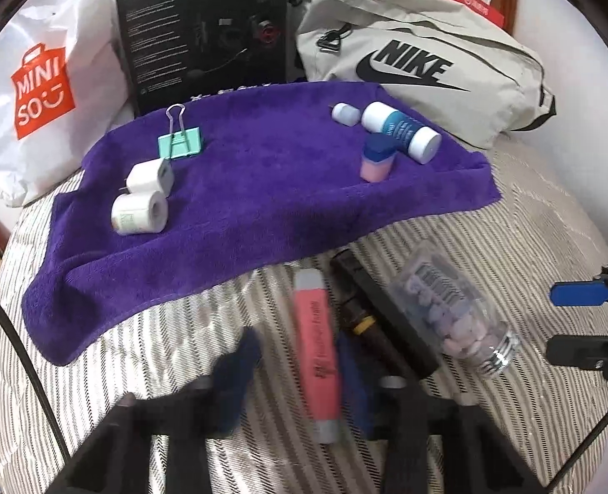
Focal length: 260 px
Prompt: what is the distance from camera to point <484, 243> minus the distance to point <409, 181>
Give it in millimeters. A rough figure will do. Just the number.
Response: 24

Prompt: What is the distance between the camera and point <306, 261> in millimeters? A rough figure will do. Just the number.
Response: 150

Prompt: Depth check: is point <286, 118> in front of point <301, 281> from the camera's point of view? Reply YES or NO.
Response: NO

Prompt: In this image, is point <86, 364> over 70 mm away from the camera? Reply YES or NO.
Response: YES

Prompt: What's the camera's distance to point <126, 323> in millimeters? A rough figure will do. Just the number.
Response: 120

